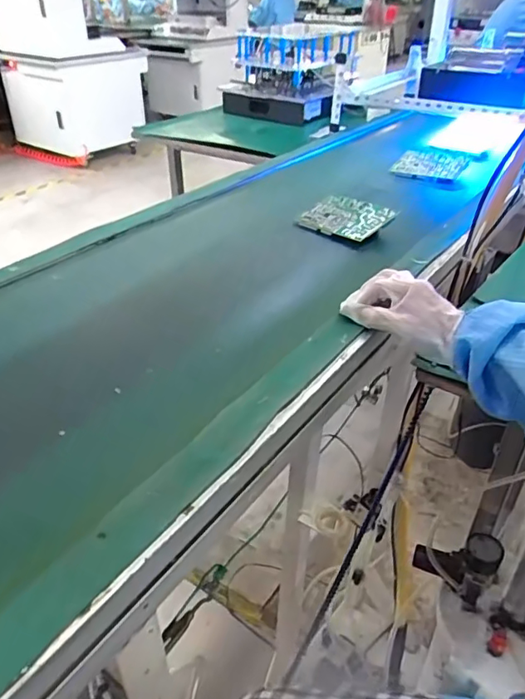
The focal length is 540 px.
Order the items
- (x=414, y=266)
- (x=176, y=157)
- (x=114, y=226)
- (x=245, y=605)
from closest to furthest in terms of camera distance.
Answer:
1. (x=414, y=266)
2. (x=114, y=226)
3. (x=245, y=605)
4. (x=176, y=157)

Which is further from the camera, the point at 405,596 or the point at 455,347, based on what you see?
the point at 405,596

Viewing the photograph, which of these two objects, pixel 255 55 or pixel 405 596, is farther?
pixel 255 55

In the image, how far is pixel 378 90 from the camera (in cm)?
151.6

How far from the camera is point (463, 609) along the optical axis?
67.0 centimetres

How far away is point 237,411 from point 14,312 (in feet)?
1.090

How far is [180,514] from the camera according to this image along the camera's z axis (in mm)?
386

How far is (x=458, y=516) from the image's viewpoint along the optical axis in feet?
4.351

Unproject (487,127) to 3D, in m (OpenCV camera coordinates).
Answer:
(0.511, -0.506, 1.224)

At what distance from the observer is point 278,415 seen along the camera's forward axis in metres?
0.474

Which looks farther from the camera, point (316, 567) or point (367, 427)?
point (367, 427)

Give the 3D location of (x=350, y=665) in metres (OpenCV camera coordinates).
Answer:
(0.152, 0.548, 0.933)

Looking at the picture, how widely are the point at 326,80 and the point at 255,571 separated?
1.411 m

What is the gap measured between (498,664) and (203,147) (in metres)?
1.306

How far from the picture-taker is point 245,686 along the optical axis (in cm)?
114.2

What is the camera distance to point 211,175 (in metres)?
1.545

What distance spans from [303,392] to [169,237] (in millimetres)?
380

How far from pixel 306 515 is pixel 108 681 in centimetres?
30.0

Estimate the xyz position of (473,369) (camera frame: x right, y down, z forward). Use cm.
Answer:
(19.8, 1.8, 50.4)

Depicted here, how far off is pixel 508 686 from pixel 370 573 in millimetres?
399

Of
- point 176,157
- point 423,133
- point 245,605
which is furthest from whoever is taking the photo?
point 176,157

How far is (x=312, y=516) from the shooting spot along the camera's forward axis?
0.646 metres

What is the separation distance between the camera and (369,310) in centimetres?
57.9
